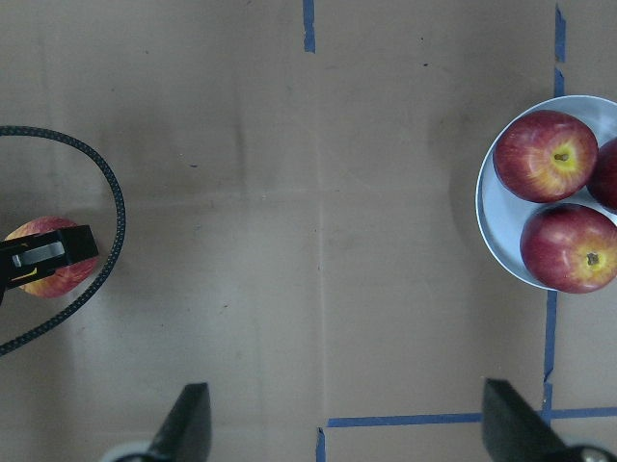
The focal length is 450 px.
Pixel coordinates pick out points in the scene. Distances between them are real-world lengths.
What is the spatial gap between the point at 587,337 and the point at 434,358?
0.159m

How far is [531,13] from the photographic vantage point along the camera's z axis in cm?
41.4

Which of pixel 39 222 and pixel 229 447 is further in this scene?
pixel 229 447

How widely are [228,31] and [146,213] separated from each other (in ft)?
0.617

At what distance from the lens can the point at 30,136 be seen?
1.386 feet

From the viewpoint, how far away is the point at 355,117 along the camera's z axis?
425 mm

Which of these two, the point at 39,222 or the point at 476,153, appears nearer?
the point at 39,222

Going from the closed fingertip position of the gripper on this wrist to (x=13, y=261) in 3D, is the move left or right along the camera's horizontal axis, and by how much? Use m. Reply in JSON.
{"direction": "left", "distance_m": 0.218}

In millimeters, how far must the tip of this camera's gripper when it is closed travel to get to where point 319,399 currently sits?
324

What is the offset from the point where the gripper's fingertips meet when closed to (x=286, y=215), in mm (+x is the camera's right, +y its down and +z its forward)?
(-35, -75, 276)

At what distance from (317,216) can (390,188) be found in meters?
0.076

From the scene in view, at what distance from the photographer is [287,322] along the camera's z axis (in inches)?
17.77

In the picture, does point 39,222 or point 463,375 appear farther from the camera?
point 463,375

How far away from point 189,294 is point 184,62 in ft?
0.729

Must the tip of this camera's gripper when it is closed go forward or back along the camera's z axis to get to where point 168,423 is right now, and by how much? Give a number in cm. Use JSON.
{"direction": "back", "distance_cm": 4.1}

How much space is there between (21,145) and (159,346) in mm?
235

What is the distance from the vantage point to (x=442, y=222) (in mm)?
440

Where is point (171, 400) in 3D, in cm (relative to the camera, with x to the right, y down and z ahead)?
(-14.3, 17.4, 46.1)

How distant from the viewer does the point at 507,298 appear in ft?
1.479

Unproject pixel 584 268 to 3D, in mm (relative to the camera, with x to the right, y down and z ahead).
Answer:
(231, 30, 375)

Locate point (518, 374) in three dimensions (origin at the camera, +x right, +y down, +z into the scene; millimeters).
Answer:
(216, 148, 462)

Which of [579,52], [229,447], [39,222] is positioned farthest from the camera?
[229,447]

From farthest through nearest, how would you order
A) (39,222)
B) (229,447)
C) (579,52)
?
(229,447), (579,52), (39,222)

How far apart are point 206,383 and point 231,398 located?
0.030m

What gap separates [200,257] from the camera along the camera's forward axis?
441 mm

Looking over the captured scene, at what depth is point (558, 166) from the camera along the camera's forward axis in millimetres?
363

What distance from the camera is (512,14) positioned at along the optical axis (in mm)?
414
